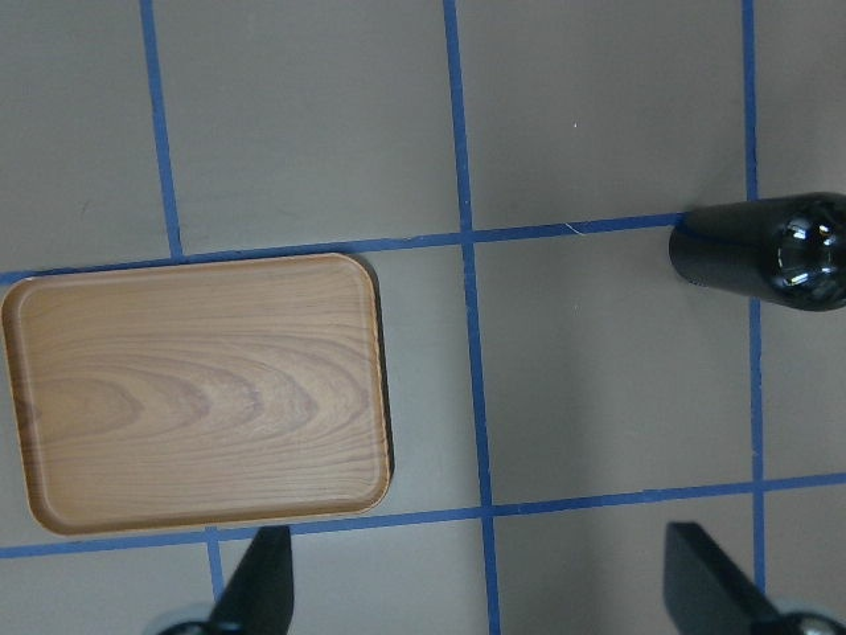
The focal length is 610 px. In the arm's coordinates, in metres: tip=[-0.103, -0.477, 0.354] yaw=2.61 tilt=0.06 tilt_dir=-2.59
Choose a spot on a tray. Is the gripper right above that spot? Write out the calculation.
Tray: pixel (187, 396)
Where the gripper would land: (433, 360)
Offset right in the image: about -0.210 m
Offset up in the image: about -0.024 m
Image right, in the arm's axes = (cos(yaw), sin(yaw)) = (cos(2.61), sin(2.61)) = (-0.862, 0.507)
Image up, in the arm's axes = (-sin(yaw), cos(yaw)) = (-0.507, -0.862)
Move = offset right * image right + offset up * image up = -0.210 * (-0.862, 0.507) + (-0.024) * (-0.507, -0.862) = (0.193, -0.086) m
New position = tip + move = (-0.103, -0.477) + (0.193, -0.086) = (0.090, -0.563) m
Length of the move = sqrt(0.193^2 + (-0.086)^2) = 0.211 m
Lined up (within 0.02 m)? 0.211 >= 0.02, so no
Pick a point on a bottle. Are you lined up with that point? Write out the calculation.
Bottle: pixel (773, 250)
Where the gripper would land: (433, 360)
Offset right in the image: about 0.204 m
Offset up in the image: about 0.081 m
Image right, in the arm's axes = (cos(yaw), sin(yaw)) = (cos(2.61), sin(2.61)) = (-0.862, 0.507)
Image up, in the arm's axes = (-sin(yaw), cos(yaw)) = (-0.507, -0.862)
Move = offset right * image right + offset up * image up = 0.204 * (-0.862, 0.507) + 0.081 * (-0.507, -0.862) = (-0.217, 0.034) m
New position = tip + move = (-0.103, -0.477) + (-0.217, 0.034) = (-0.320, -0.443) m
Length of the move = sqrt((-0.217)^2 + 0.034^2) = 0.220 m
Lined up (within 0.02 m)? 0.220 >= 0.02, so no
